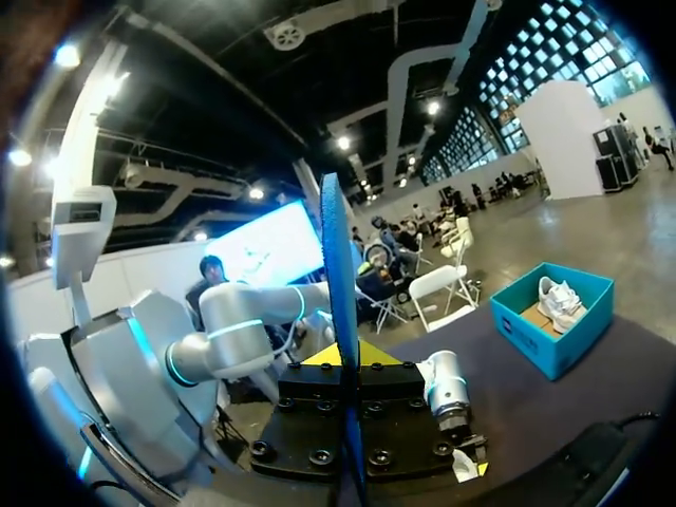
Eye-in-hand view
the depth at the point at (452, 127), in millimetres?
6141
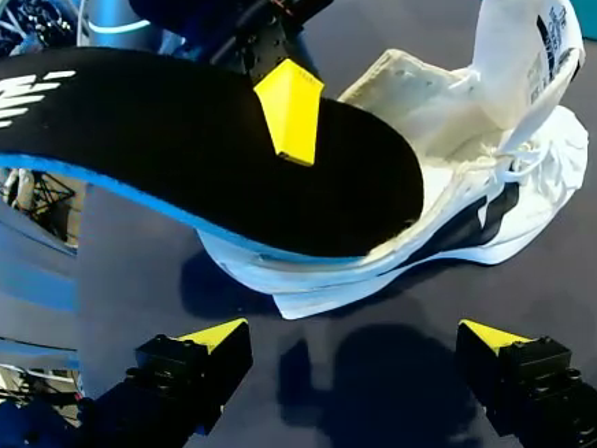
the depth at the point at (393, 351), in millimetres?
175
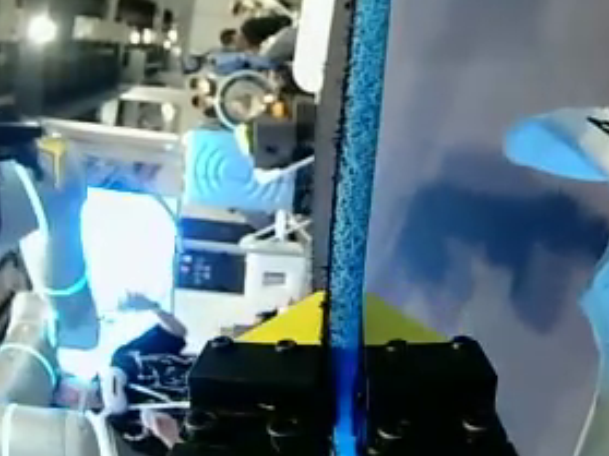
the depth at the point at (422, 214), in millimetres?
569
